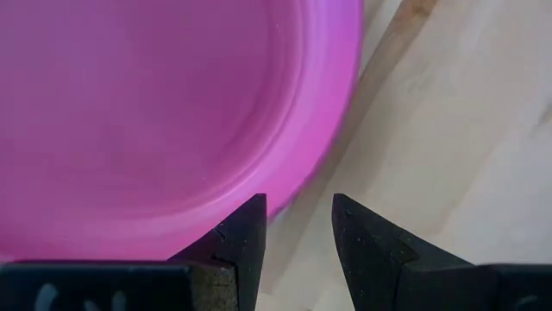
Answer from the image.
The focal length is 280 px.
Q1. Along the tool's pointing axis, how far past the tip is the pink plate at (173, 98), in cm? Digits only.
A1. 3.1

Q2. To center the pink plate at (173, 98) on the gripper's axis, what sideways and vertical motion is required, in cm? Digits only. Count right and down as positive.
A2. (-5.8, -3.7)

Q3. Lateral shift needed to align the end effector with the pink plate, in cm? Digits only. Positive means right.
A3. -5.8

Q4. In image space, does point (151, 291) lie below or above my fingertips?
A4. below

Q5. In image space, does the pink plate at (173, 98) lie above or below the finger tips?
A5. above

